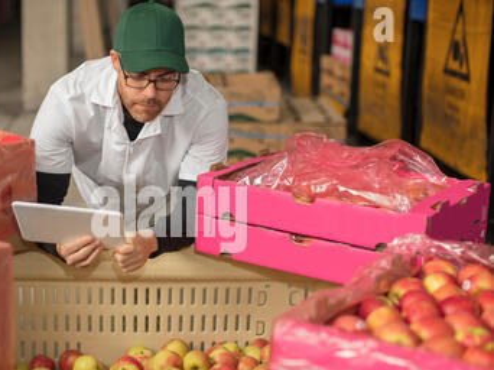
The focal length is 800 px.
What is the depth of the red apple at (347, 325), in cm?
165.2
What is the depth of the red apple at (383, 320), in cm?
169.6
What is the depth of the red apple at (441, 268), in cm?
201.0
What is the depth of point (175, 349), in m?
2.699
